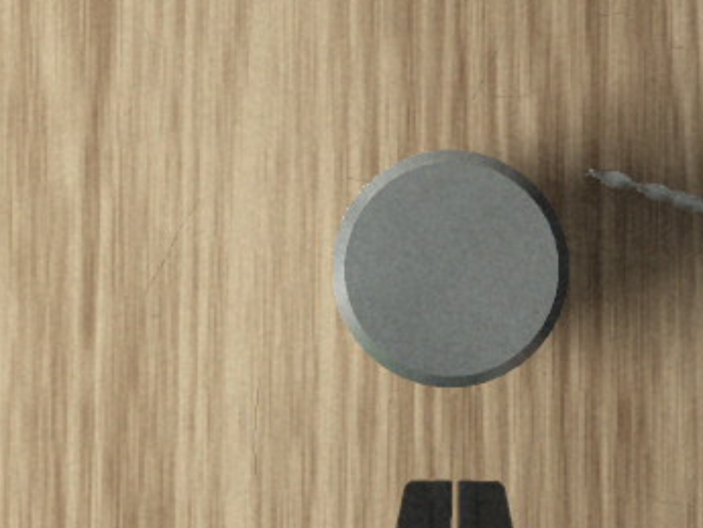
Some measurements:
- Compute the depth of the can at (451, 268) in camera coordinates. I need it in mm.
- 308 millimeters.
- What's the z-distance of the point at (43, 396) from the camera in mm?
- 424 millimeters.
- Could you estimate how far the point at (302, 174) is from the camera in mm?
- 419 millimeters.
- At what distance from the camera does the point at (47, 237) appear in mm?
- 422 millimeters.
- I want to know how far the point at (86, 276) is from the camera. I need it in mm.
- 422 millimeters.
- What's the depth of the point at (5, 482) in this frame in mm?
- 425 millimeters.
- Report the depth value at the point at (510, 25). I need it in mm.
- 415 millimeters.
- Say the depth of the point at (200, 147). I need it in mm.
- 420 millimeters.
